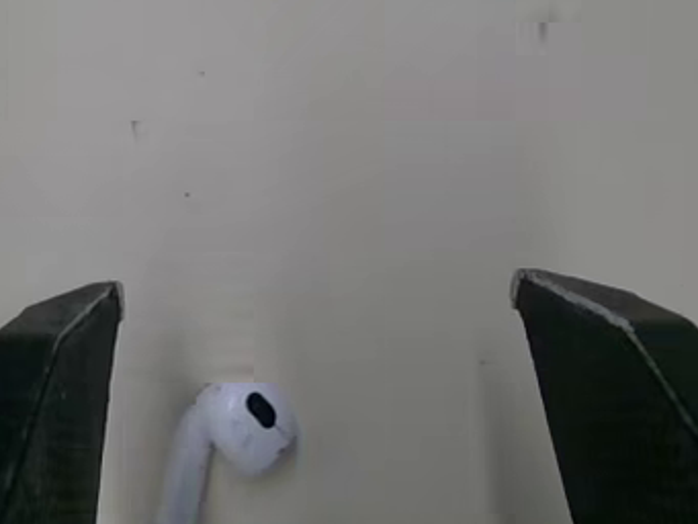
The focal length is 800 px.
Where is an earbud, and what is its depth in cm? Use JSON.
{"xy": [238, 418], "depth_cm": 13.8}
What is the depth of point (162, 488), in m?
0.140
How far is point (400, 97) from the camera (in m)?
0.151
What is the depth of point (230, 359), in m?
0.144
